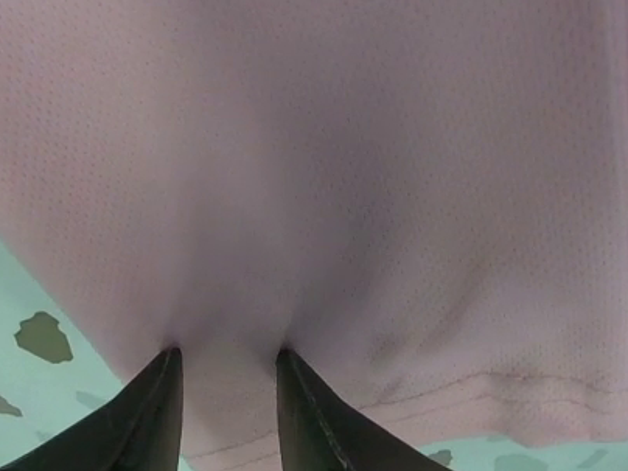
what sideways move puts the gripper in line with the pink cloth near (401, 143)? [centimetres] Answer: right: 3.1
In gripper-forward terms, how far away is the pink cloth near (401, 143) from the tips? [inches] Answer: 0.2
